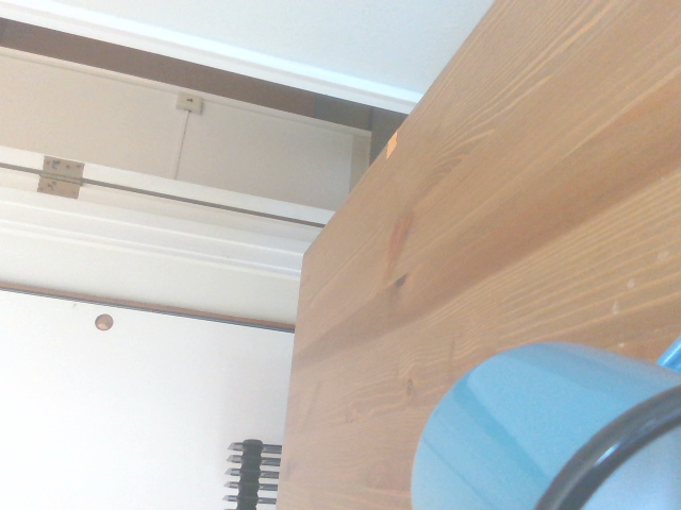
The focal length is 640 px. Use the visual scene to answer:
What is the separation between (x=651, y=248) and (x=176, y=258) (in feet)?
5.44

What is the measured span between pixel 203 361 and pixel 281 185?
1.14 metres

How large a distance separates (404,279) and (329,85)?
0.58 m

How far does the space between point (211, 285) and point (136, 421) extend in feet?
1.81

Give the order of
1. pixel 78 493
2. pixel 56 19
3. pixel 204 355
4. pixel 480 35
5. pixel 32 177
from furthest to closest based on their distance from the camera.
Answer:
pixel 204 355
pixel 78 493
pixel 32 177
pixel 56 19
pixel 480 35

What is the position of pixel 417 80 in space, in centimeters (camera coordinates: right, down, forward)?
(11.7, -26.8, 94.0)

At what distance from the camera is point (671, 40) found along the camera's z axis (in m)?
0.23

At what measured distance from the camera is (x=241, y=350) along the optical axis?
2381 mm

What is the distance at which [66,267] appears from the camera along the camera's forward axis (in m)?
2.30

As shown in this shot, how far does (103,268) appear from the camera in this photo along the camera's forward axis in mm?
2339

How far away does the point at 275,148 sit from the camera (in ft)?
10.58

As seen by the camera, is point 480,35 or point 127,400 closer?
point 480,35

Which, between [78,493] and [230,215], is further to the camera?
[78,493]

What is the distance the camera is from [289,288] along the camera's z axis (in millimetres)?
2529

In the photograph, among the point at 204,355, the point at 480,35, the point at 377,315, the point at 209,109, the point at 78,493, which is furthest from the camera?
the point at 209,109

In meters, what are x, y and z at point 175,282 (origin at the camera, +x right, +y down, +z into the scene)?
(-0.603, 0.068, 2.401)

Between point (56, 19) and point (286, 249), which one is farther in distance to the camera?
point (286, 249)

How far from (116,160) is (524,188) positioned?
2.92 meters

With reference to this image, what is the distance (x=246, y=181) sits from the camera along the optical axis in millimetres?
3123

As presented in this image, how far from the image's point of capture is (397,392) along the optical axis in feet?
1.37

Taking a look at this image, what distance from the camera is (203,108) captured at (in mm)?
3182

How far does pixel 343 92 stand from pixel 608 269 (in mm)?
771

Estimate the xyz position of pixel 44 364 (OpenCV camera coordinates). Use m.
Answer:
(-0.985, 0.341, 2.184)
